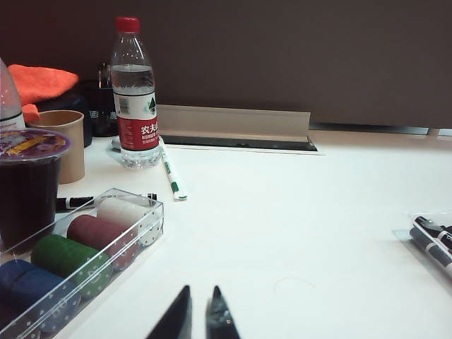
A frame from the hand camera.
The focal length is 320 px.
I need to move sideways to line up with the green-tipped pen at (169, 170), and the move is 0.097 m to the left.
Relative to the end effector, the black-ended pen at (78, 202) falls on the left.
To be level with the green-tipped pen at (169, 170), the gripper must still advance 0.391 m.
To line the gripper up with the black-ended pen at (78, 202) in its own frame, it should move 0.190 m to the left and 0.157 m down.
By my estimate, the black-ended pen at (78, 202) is 0.414 m from the camera.
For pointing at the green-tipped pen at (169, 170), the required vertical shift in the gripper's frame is down.
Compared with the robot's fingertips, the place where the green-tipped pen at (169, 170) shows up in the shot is higher.
